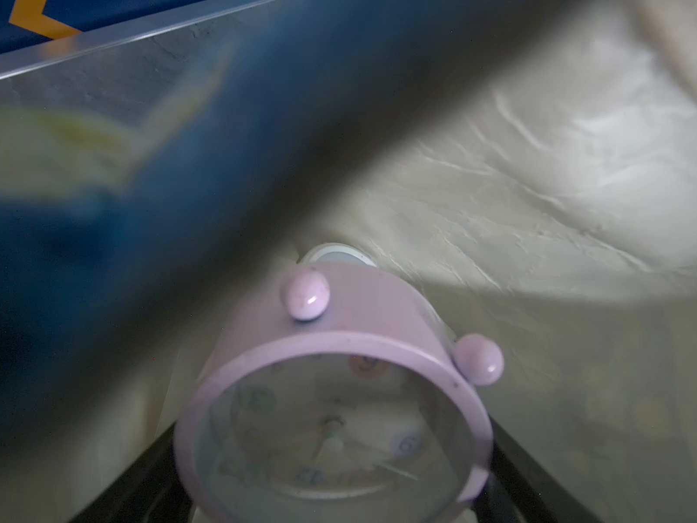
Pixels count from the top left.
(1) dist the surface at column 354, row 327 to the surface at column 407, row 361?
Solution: roughly 1.4 cm
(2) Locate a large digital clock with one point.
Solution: large digital clock not found
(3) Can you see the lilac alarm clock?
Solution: yes
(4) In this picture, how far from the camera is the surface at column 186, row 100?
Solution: roughly 29.4 cm
